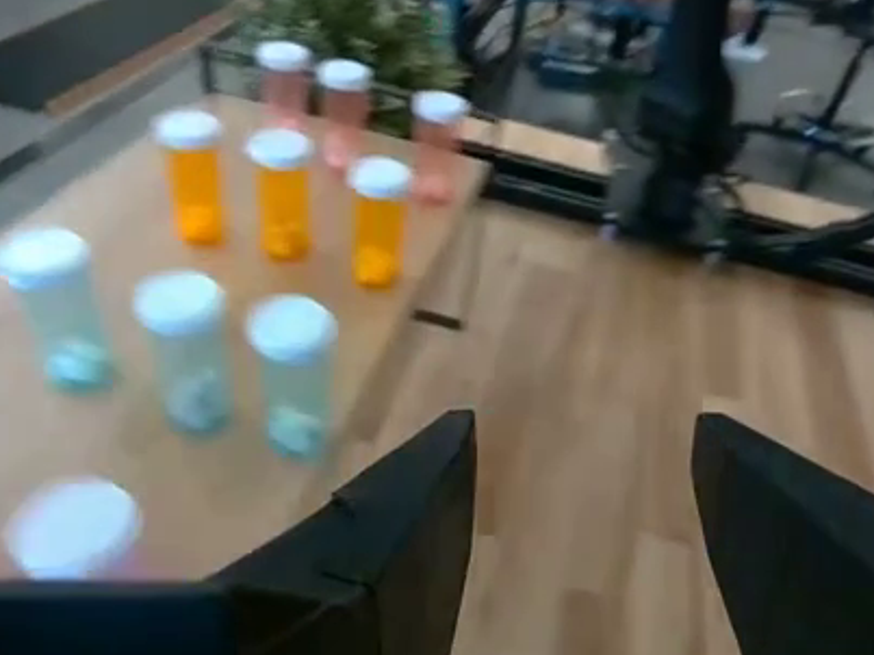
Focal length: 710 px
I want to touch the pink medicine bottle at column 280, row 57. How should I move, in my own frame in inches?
6.2 inches left; 2.5 inches up; 13.1 inches forward.
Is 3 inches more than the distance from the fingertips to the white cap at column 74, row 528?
No.
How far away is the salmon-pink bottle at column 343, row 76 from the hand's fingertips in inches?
13.6 inches.
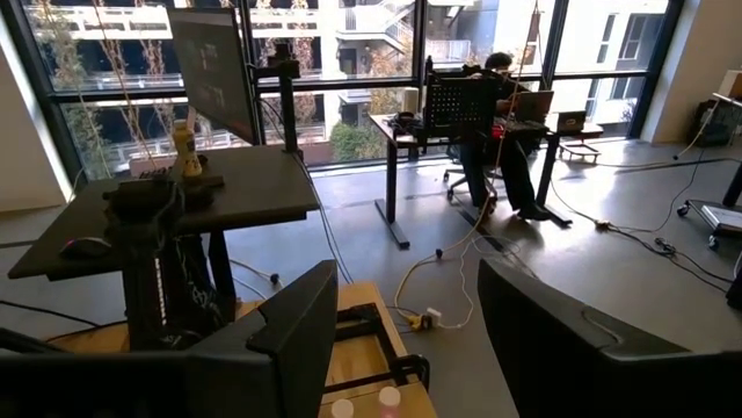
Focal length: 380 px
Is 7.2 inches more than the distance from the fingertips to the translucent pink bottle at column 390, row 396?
No.
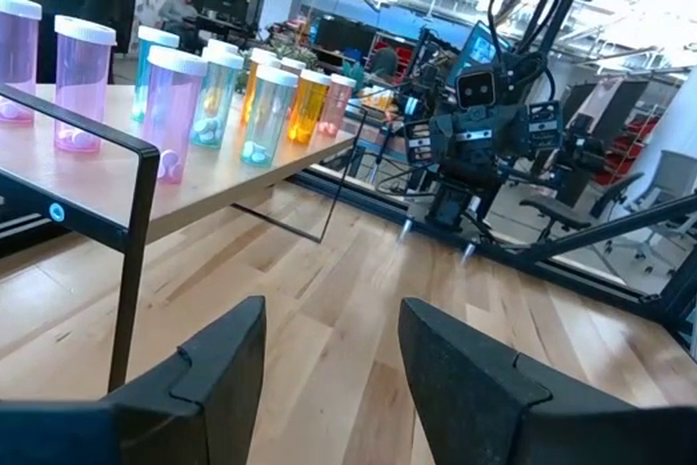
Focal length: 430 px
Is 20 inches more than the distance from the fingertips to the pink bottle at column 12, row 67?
Yes.
